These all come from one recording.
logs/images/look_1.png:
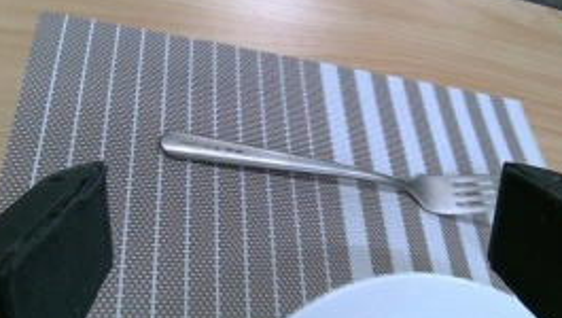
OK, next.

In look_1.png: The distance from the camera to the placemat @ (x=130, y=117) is 21 cm.
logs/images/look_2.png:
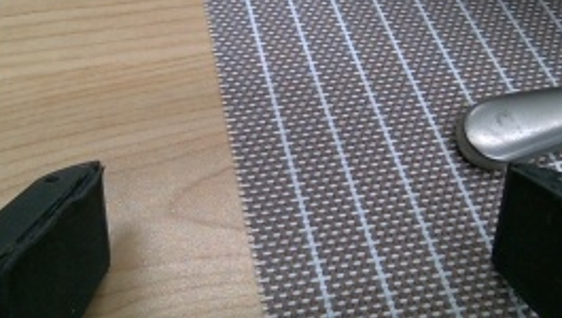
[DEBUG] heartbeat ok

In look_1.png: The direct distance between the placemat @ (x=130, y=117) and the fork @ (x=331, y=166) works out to 10 cm.
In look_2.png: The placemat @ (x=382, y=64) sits 13 cm from the camera.
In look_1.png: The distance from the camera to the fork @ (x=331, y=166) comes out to 23 cm.
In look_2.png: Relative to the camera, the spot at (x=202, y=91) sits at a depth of 12 cm.
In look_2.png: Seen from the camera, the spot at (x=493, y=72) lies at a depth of 13 cm.
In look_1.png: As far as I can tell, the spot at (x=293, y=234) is 21 cm from the camera.
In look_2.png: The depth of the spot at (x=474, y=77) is 13 cm.
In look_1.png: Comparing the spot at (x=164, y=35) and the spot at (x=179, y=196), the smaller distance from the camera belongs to the spot at (x=179, y=196).
